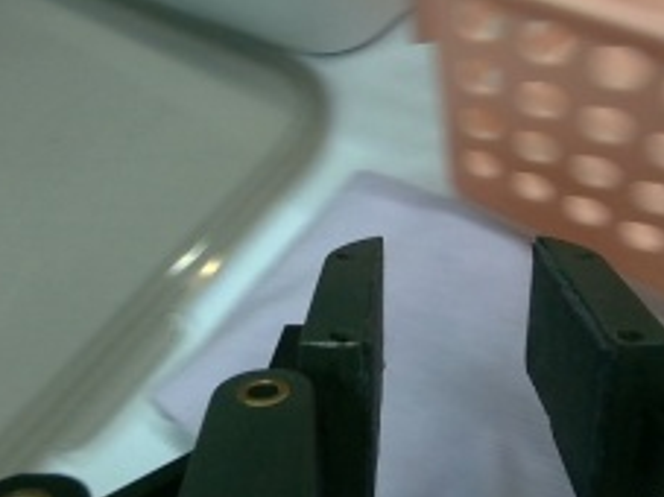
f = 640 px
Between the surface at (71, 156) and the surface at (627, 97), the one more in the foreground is the surface at (627, 97).
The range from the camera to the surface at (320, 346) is 74 millimeters.
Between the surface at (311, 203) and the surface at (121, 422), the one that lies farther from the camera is the surface at (311, 203).
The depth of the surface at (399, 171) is 197 millimeters.
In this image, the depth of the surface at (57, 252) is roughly 201 millimeters.
